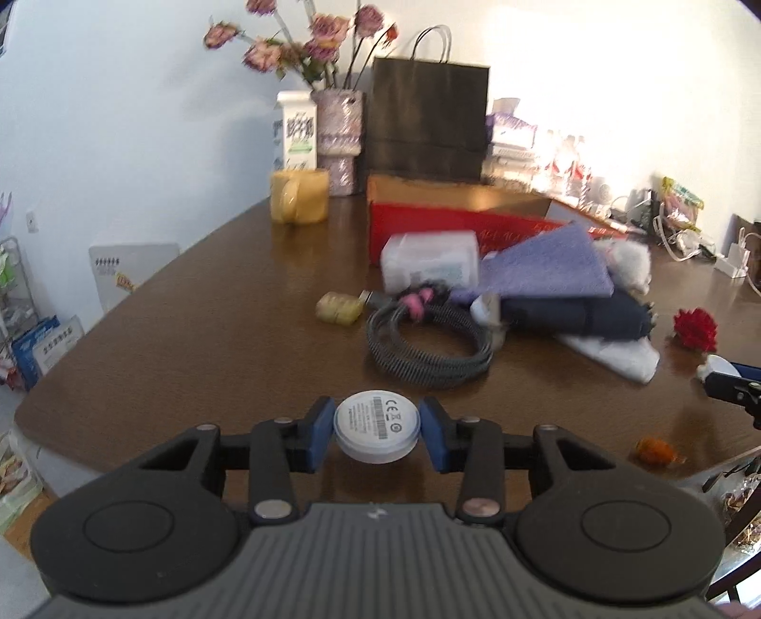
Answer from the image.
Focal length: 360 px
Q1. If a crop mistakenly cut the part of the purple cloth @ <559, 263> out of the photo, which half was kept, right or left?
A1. left

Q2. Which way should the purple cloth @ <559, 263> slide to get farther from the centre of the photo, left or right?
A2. right

